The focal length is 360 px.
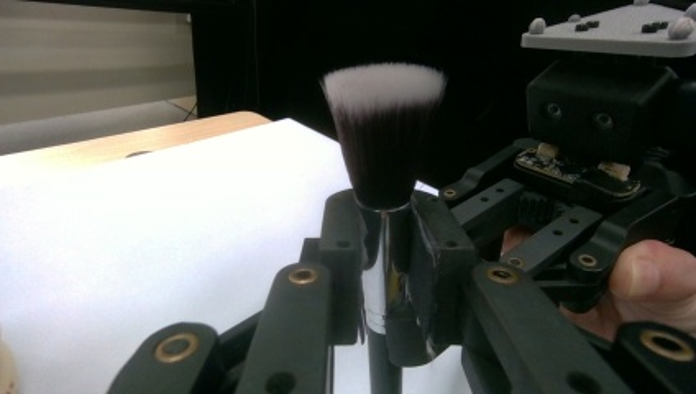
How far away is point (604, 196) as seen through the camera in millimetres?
135

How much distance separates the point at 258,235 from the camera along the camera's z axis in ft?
1.171

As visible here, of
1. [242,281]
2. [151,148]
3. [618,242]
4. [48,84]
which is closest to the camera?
[618,242]

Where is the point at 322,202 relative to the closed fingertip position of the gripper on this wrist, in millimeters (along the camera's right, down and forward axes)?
(-41, -1, 319)

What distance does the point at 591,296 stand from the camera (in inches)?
4.52

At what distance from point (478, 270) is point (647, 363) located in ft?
0.093

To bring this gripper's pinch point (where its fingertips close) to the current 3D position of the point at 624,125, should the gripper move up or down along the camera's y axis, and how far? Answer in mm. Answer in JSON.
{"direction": "up", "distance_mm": 33}

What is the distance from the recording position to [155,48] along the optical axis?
59.99 inches

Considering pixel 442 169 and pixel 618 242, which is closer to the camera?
pixel 618 242

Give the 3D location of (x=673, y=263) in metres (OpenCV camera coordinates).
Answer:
(0.104, 0.021, 0.113)

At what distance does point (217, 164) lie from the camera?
1.485 feet

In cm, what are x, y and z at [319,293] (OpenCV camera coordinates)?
(-0.5, 1.8, 6.6)

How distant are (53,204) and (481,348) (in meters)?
0.400

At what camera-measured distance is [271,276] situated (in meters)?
0.315

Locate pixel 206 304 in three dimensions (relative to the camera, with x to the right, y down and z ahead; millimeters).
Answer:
(-111, 83, 275)

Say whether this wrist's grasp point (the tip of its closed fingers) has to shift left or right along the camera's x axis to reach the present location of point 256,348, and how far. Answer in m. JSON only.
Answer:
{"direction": "left", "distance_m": 0.023}

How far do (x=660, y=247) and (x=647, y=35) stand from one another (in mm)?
70

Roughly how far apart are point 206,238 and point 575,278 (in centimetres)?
30.5

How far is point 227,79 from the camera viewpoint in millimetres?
1391

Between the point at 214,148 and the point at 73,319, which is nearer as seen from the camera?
the point at 73,319

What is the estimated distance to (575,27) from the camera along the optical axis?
0.133m

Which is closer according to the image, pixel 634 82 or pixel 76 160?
pixel 634 82

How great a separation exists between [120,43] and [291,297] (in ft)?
5.656

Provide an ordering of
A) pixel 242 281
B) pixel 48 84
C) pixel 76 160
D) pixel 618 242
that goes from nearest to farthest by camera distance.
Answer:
pixel 618 242 → pixel 242 281 → pixel 76 160 → pixel 48 84

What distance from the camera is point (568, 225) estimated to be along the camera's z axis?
5.06 inches

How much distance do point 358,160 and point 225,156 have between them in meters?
0.430

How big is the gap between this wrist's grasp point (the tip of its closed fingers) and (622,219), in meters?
0.087
